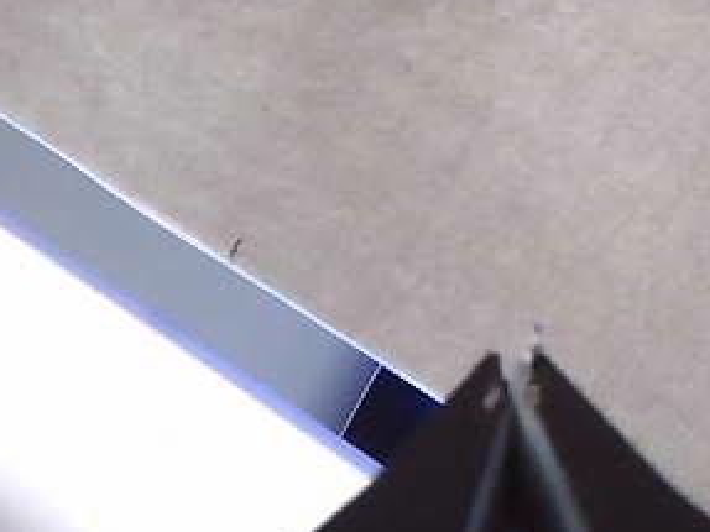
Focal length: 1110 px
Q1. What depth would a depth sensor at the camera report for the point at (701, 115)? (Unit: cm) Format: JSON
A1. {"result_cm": 39.7}

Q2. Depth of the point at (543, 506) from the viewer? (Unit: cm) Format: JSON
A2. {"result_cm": 10.6}

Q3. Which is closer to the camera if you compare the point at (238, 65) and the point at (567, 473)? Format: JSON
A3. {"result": "point at (567, 473)"}

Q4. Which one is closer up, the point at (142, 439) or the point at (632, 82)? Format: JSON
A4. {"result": "point at (632, 82)"}

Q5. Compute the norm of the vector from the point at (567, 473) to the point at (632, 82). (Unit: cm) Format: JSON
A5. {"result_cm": 33.5}

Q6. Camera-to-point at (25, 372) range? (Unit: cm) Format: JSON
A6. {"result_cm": 51.8}

